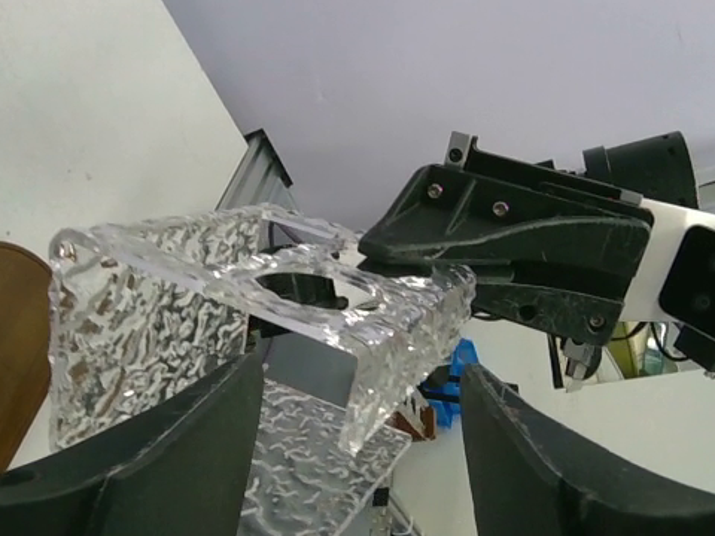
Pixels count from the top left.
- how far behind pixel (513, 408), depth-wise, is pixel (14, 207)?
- 33.6 centimetres
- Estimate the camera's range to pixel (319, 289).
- 19.7 centimetres
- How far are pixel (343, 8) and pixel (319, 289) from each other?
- 59.8 centimetres
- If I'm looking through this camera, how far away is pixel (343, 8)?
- 70.7 centimetres
